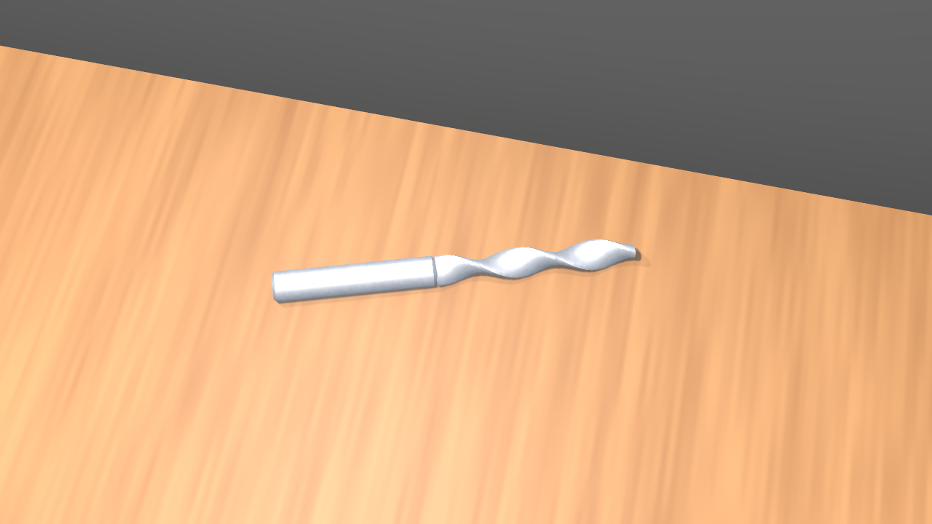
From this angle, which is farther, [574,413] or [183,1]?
[183,1]

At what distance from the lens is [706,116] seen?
40.7 centimetres

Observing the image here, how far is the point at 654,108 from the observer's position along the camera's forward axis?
0.41 m

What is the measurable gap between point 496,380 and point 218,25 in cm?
10.7

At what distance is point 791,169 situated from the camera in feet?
1.36

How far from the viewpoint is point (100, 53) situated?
1.454 feet

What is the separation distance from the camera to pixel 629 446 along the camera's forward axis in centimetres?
37.9

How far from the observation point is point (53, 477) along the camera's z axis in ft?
1.24

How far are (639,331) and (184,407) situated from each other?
97 mm

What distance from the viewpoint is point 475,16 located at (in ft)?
1.31

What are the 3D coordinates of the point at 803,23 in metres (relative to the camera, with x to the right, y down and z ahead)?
(0.069, -0.048, 0.378)

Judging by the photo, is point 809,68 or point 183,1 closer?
point 809,68

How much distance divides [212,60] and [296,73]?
2.1 cm

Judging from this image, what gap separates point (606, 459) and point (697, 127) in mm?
80

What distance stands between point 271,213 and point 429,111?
0.04m

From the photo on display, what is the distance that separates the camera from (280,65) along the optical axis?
1.410ft

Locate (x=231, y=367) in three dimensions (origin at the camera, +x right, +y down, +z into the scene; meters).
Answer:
(-0.050, 0.022, 0.393)

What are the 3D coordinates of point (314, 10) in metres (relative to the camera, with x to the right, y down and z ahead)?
(-0.033, -0.056, 0.412)

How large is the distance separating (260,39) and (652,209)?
97 mm

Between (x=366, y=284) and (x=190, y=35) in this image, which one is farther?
(x=190, y=35)

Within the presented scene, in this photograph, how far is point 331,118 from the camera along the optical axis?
1.425ft
